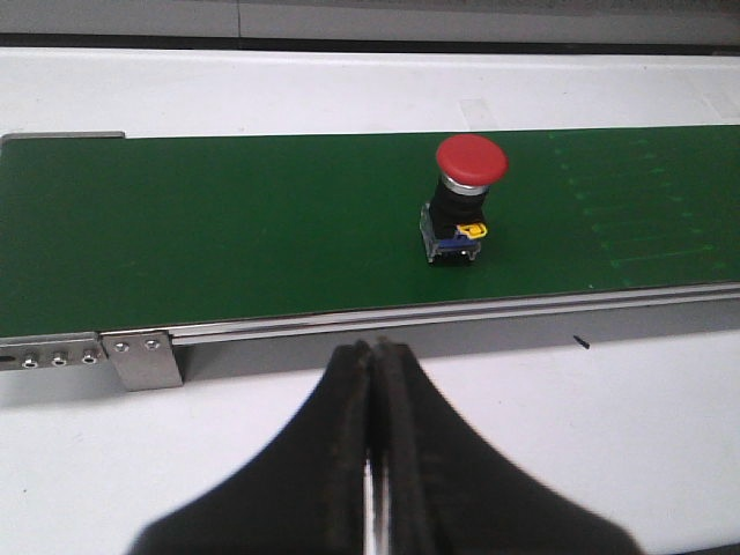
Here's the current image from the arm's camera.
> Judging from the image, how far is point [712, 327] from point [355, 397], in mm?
About 431 mm, straight-line.
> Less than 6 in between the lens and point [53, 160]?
no
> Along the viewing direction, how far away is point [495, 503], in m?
Approximately 0.066 m.
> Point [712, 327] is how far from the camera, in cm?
The camera is 43.4 cm from point [712, 327].
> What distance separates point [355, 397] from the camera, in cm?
Its depth is about 9.4 cm.
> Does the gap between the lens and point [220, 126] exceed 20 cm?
yes
